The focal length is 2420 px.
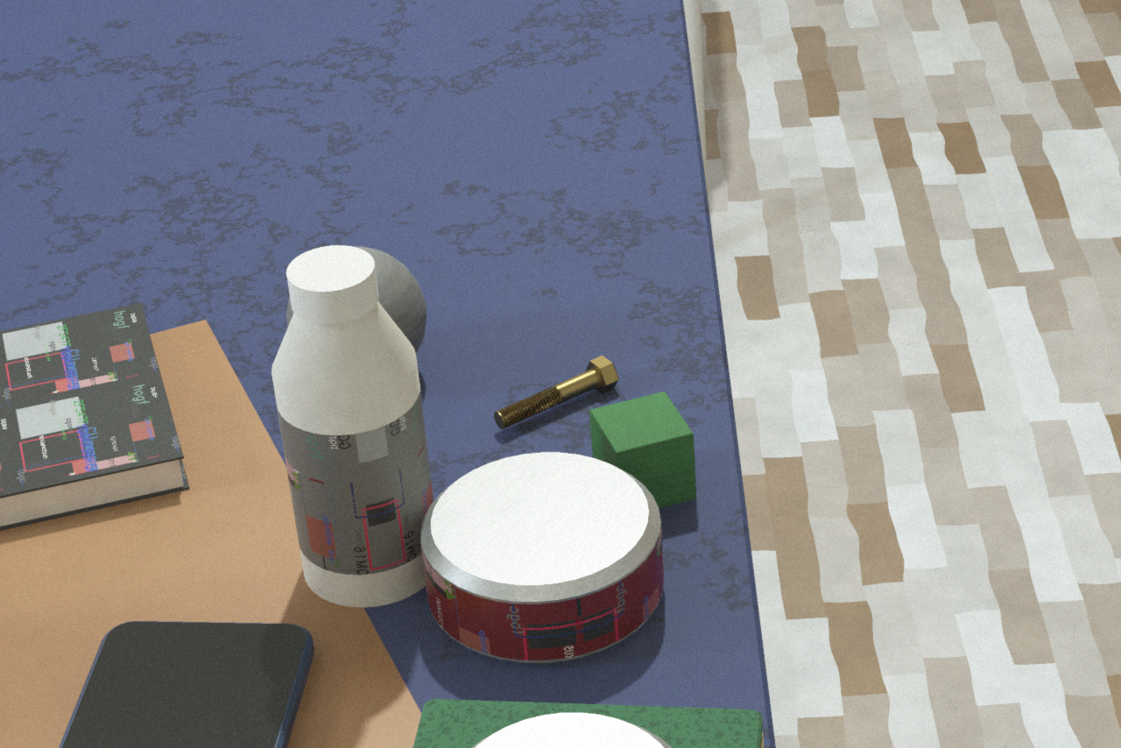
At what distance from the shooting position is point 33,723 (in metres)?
0.831

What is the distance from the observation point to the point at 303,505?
85.7cm

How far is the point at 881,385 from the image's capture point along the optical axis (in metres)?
2.364

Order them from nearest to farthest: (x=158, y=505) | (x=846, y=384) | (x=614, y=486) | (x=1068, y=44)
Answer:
(x=614, y=486) → (x=158, y=505) → (x=846, y=384) → (x=1068, y=44)

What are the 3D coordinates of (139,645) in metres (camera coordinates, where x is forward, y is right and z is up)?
(0.850, -0.148, -0.095)

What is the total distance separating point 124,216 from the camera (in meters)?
1.123

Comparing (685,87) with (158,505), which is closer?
(158,505)

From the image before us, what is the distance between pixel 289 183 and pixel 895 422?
1.262m

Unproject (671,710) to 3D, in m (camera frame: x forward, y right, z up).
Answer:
(0.755, 0.035, -0.105)

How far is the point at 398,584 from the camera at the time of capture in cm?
86.9

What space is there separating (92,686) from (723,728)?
228mm

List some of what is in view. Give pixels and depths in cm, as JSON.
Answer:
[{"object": "bolt", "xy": [560, 392], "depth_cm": 96.2}, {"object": "cube", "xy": [647, 445], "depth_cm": 89.2}]

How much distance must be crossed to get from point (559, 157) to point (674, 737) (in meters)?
0.453

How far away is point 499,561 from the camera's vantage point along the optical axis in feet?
2.731

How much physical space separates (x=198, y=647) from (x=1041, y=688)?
126.3 centimetres

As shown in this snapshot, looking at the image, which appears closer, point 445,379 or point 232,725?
point 232,725

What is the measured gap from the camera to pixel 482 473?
0.876 m

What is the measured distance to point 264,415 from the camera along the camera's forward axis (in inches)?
38.53
